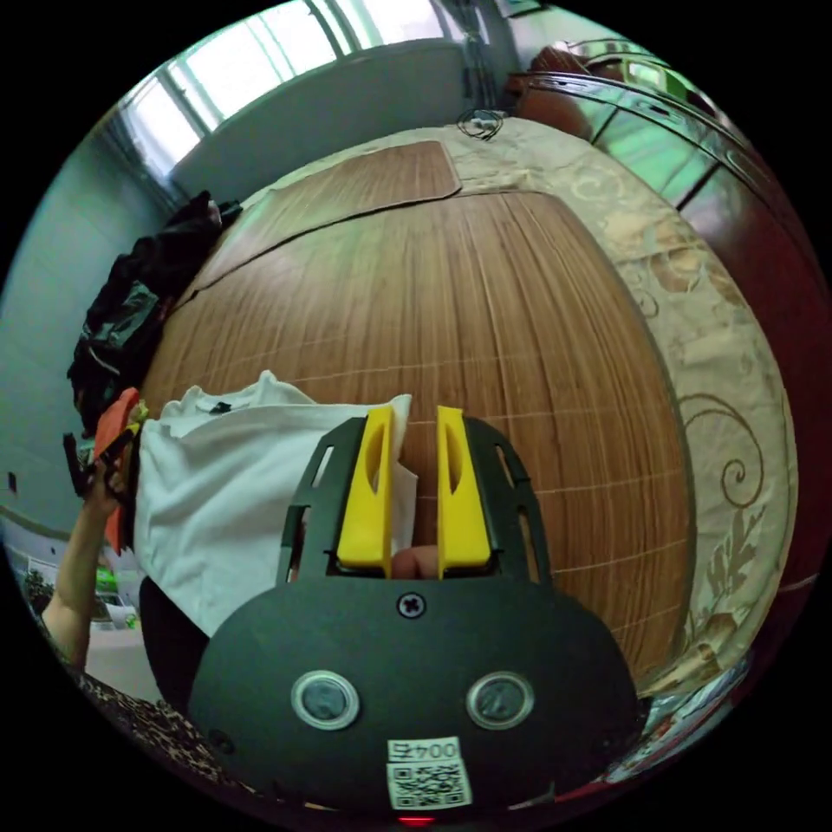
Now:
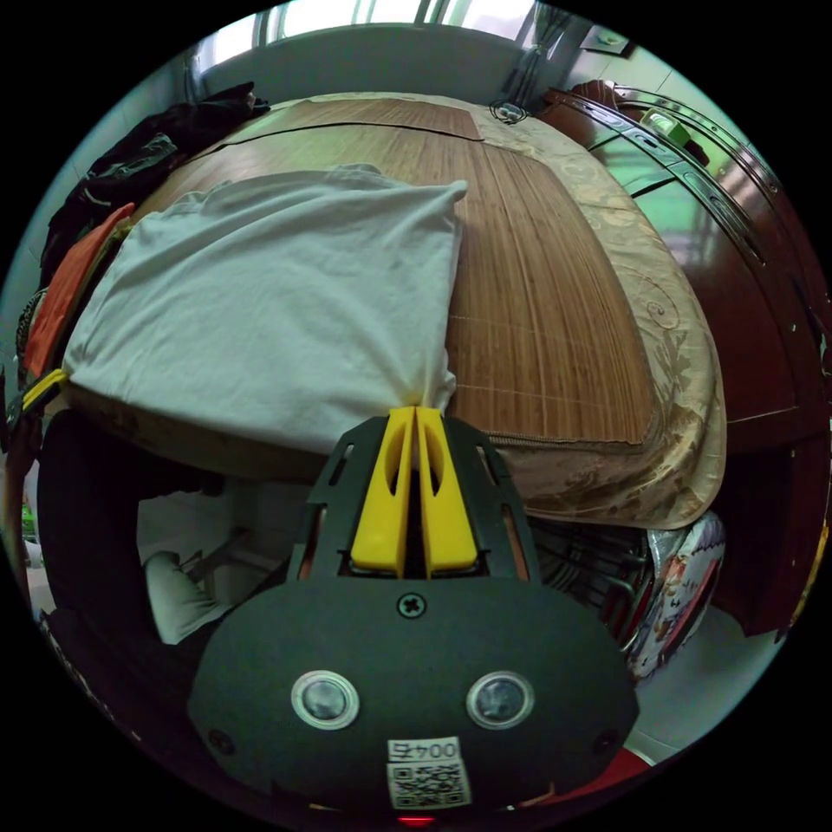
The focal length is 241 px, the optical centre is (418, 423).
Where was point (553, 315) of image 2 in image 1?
hidden
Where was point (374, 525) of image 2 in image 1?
moved
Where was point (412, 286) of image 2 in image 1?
hidden
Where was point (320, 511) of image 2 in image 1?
on the gripper
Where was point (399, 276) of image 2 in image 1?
hidden
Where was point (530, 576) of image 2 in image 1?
on the gripper
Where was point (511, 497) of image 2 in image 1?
on the gripper
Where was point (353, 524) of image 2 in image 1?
on the gripper
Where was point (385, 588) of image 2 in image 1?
on the gripper
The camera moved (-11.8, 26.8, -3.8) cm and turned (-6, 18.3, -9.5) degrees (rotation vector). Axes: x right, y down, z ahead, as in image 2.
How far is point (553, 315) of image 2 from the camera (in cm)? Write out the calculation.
In image 1: hidden, so can't triangulate
Estimated depth ~ 22.1 cm
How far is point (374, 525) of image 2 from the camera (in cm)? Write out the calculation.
In image 1: it moved, so can't triangulate
Estimated depth ~ 6.8 cm
